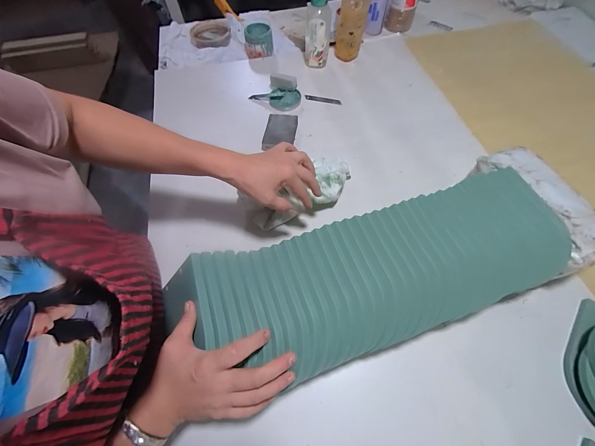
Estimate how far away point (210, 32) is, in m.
0.823
